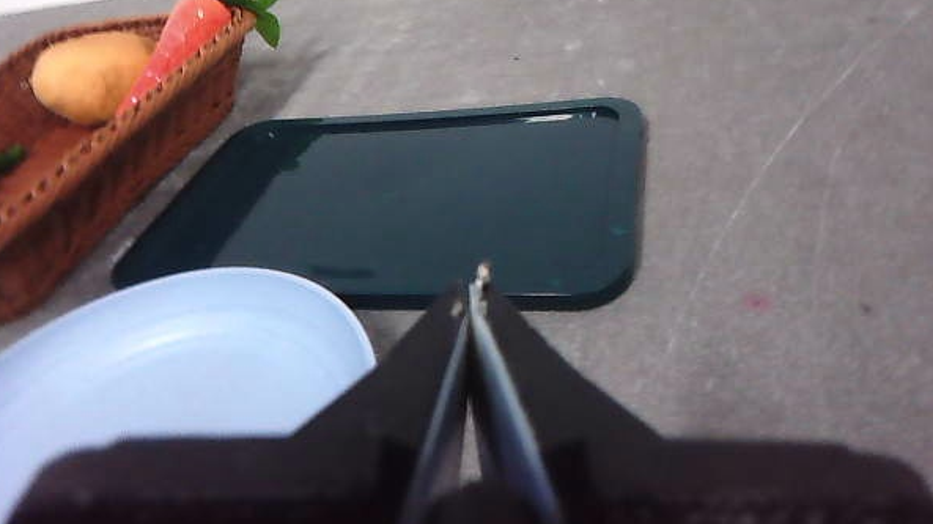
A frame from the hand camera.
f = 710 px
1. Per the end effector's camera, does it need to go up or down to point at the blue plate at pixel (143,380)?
down
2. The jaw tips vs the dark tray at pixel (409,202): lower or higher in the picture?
lower
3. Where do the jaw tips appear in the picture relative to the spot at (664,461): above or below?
above
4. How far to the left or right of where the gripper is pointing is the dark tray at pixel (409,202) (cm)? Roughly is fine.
3 left
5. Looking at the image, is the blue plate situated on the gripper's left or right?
left
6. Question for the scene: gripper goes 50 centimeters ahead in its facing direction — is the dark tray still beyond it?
nope
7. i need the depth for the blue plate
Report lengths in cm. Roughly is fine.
31
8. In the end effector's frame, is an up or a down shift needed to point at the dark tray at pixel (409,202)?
down
